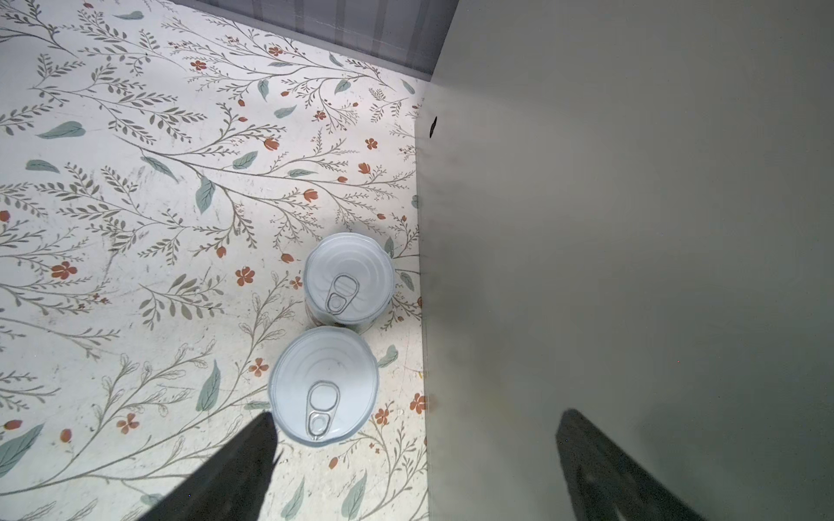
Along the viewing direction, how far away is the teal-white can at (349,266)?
around 245 mm
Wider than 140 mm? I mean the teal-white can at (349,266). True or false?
false
